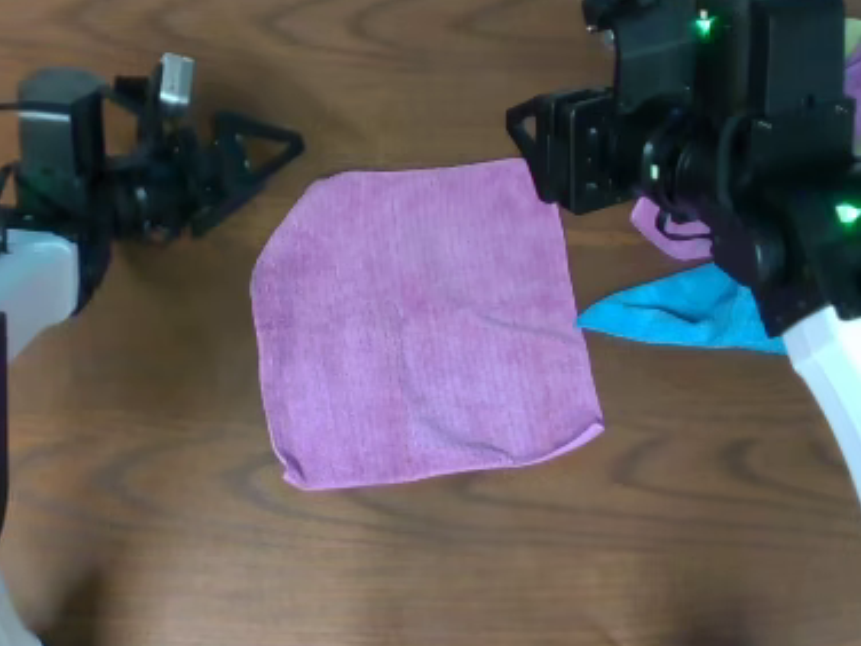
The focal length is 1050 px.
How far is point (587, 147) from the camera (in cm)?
58.2
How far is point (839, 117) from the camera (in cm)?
47.6
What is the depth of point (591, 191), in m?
0.595
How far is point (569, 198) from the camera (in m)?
0.593
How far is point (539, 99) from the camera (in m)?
0.596
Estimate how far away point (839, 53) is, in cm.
46.2
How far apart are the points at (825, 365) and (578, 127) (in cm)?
19.5
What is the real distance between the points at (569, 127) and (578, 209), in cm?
4.9
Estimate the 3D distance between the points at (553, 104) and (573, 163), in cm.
3.6
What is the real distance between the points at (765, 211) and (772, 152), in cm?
3.9
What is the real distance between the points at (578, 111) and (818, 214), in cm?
16.5
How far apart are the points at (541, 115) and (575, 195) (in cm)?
5.0
